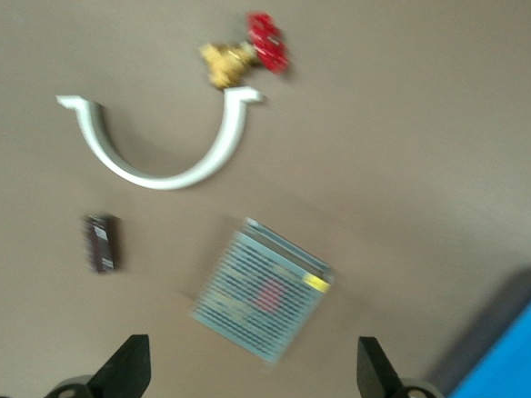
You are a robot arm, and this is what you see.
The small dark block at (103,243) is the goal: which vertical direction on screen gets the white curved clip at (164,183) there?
down
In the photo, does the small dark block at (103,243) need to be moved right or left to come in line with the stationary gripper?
right
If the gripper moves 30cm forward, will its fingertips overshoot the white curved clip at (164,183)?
yes
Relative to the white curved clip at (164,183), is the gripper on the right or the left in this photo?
right
